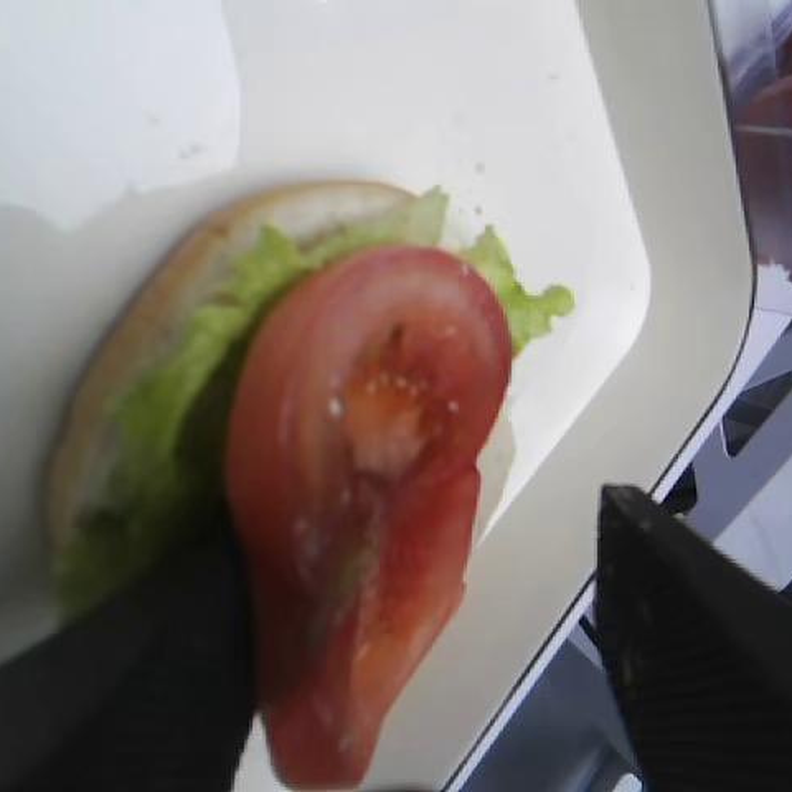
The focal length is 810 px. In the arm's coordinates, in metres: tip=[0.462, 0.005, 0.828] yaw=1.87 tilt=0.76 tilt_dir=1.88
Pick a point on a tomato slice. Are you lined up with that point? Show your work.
Tomato slice: at (368, 497)
Going straight down, the gripper lands at: (421, 533)
Error right in the image ≈ -0.012 m
Error up in the image ≈ 0.013 m
Image right, in the arm's axes = (cos(yaw), sin(yaw)) = (cos(1.87), sin(1.87)) = (-0.295, 0.956)
Image up, in the arm's axes = (-sin(yaw), cos(yaw)) = (-0.956, -0.295)
Move = error right × image right + error up × image up = -0.012 × (-0.295, 0.956) + 0.013 × (-0.956, -0.295) = (-0.009, -0.015) m
Target = tip + move = (0.462, 0.005) + (-0.009, -0.015) = (0.453, -0.010) m
Distance to move = √((-0.009)² + (-0.015)²) = 0.017 m
Lined up (within 0.02 m)? 0.017 < 0.02, so yes
